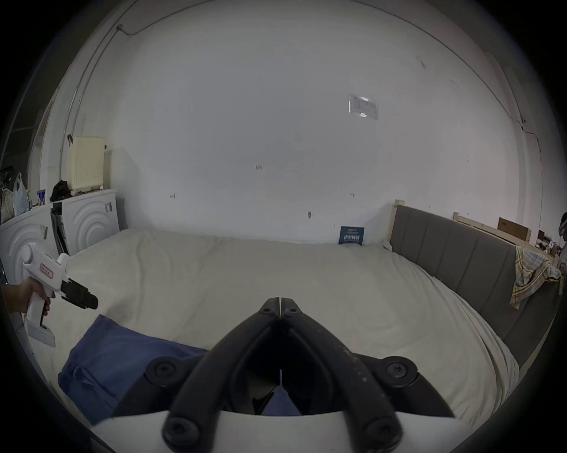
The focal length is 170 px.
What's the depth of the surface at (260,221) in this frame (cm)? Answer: 107.1 cm
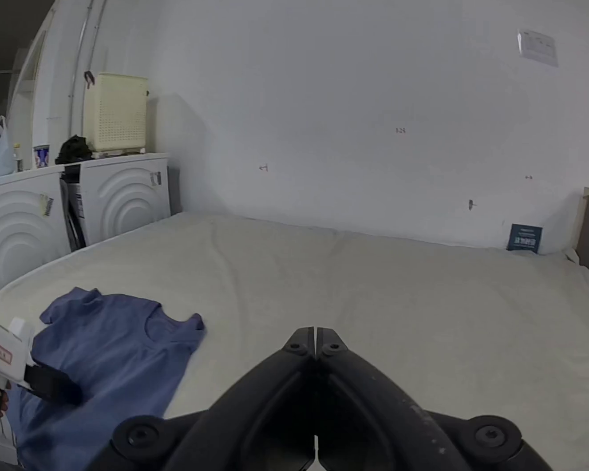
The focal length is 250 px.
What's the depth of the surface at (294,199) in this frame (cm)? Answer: 120.0 cm
